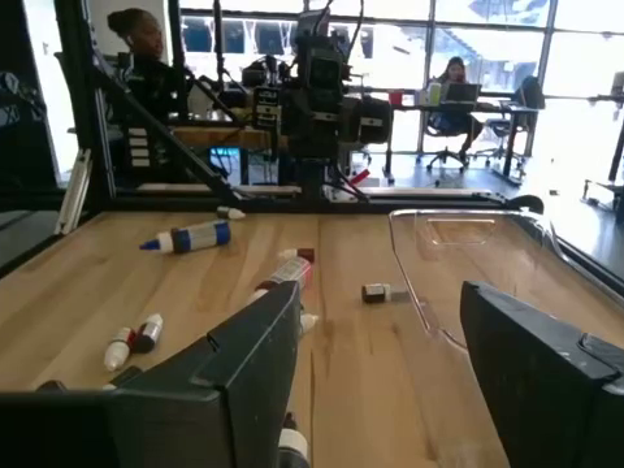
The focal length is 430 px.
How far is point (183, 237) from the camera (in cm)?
57.4
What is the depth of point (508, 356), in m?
0.082
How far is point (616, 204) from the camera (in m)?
3.815
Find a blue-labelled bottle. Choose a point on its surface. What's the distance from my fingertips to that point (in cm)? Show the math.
Where the fingertips would meet: pixel (392, 305), depth ≈ 10.9 cm
Blue-labelled bottle: pixel (209, 234), depth ≈ 59.1 cm
Forward = object depth - fingertip depth = 59.1 - 10.9 = 48.2 cm
Right of the fingertips ≈ -20.7 cm
Down from the fingertips ≈ -1.7 cm
Distance = √(forward² + right² + down²) = √(48.2² + (-20.7)² + (-1.7)²) = 52.5 cm
